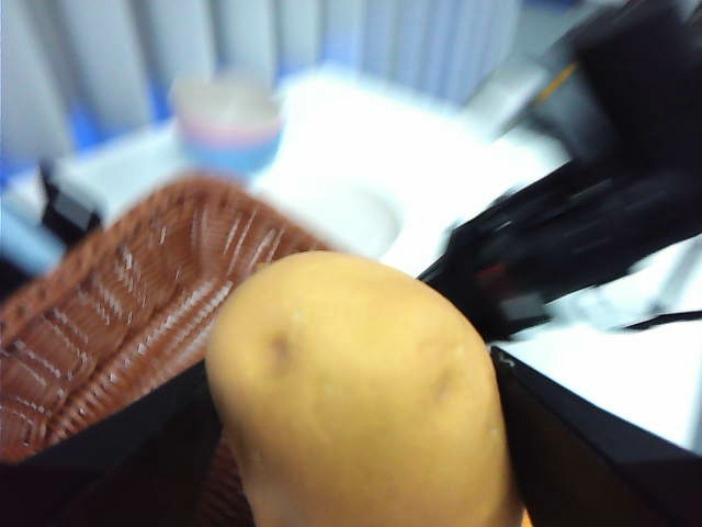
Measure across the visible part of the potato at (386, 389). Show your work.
True size ≈ 5.7 cm
Edges: (212, 389), (496, 389)
Size in the image = 496 - 212 = 284 px
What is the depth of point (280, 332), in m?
0.090
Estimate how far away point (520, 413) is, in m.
0.109
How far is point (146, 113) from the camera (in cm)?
74.8
